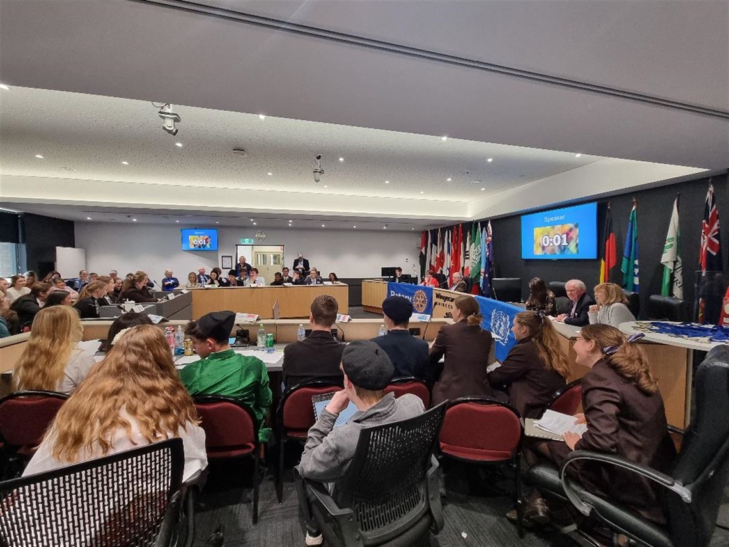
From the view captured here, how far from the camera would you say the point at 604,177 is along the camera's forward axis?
6.05m

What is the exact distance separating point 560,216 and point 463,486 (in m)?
6.93

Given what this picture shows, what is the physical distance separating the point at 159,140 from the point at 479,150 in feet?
17.9

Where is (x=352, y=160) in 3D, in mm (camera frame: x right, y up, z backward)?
(-237, 2270, -6371)

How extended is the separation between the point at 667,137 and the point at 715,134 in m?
0.43

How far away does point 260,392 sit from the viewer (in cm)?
209

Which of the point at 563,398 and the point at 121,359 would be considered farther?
the point at 563,398

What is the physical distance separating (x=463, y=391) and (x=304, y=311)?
713 centimetres

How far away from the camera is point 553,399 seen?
207cm

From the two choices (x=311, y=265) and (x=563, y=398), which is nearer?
(x=563, y=398)

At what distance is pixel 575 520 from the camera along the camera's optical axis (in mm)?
1872

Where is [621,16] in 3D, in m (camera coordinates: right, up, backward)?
(1.39, 1.39, -1.72)

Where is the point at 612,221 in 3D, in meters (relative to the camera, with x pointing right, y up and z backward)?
(4.95, 1.04, -6.33)

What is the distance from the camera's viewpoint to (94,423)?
113 centimetres

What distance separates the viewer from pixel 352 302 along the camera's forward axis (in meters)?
12.7

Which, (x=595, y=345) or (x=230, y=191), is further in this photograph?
(x=230, y=191)

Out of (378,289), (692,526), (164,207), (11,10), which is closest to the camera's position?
(692,526)

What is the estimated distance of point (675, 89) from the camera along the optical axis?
2.39 metres

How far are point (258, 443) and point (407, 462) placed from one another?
3.89 feet

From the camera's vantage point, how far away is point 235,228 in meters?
11.8

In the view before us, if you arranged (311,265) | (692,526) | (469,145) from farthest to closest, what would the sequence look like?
(311,265), (469,145), (692,526)

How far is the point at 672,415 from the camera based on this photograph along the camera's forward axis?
9.18 feet

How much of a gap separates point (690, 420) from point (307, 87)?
2851 mm
